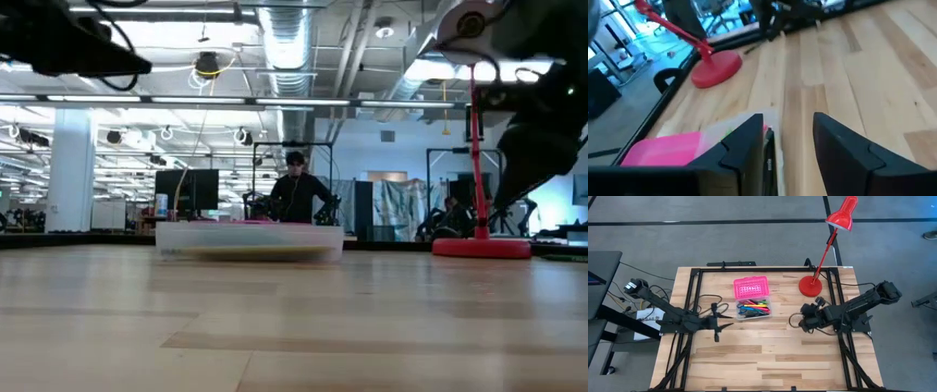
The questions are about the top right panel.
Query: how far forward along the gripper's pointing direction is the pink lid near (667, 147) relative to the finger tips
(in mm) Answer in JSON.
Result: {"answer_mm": 256}
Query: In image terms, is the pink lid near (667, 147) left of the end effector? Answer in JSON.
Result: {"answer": true}
